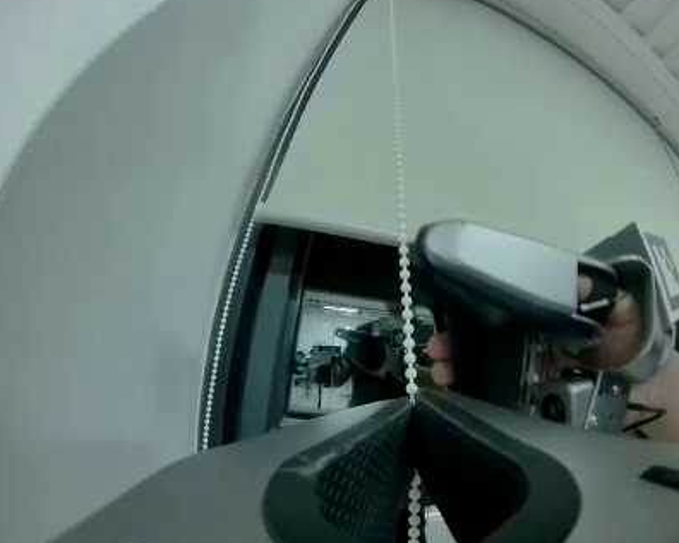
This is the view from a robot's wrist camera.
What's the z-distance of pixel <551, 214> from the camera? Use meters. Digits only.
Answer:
0.31
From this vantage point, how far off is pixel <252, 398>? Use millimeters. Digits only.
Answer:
288
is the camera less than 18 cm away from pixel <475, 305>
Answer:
Yep.
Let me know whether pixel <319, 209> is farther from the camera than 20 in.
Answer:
Nope.
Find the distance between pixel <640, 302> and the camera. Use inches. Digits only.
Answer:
3
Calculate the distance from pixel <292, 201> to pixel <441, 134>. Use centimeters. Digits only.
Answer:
24
